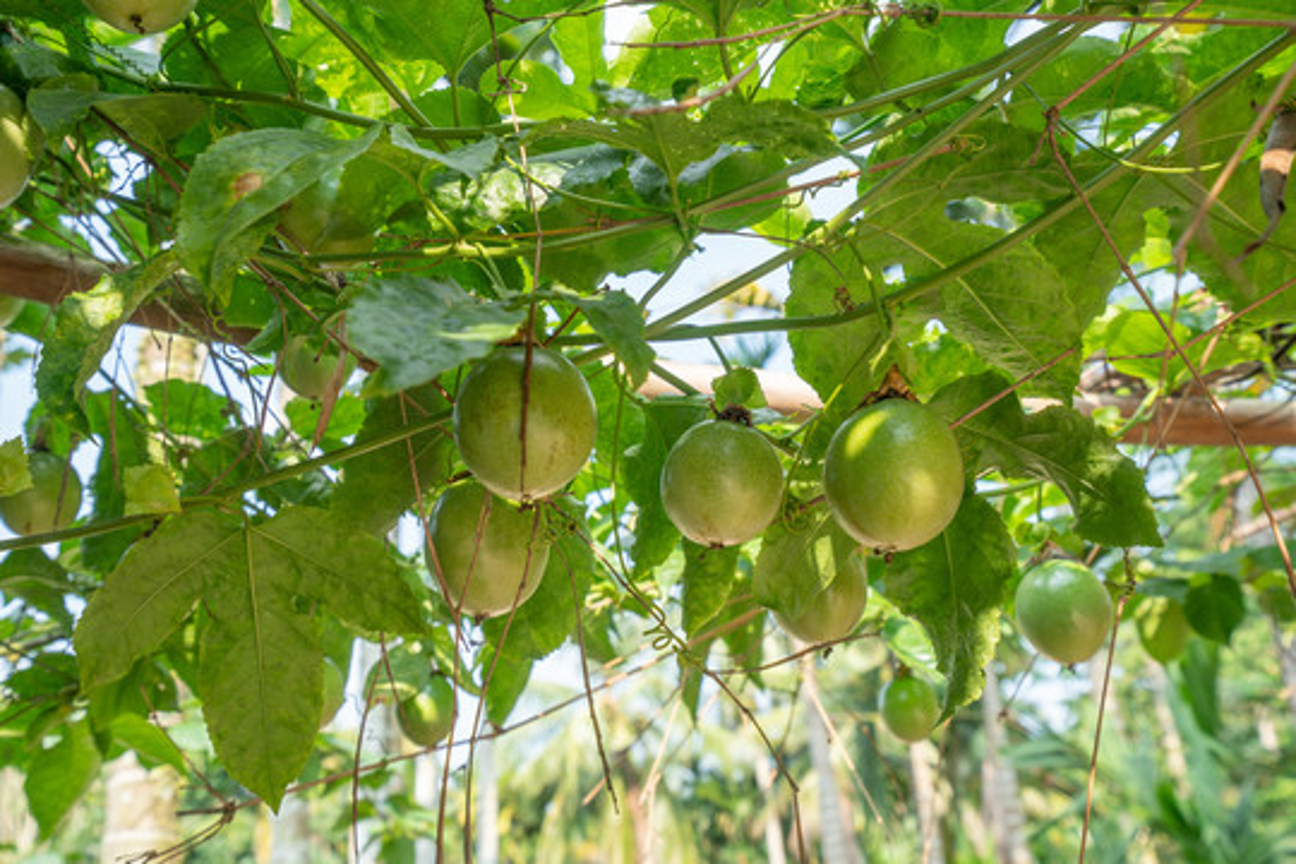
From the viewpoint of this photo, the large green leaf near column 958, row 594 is 856 millimeters away.
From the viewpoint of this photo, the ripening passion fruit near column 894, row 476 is 746 millimeters away.
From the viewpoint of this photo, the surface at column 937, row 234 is 844 millimeters away.
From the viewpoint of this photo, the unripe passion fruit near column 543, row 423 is 713 millimeters away.
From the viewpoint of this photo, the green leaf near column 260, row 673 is 824 millimeters away.
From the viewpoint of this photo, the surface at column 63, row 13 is 893 millimeters away.
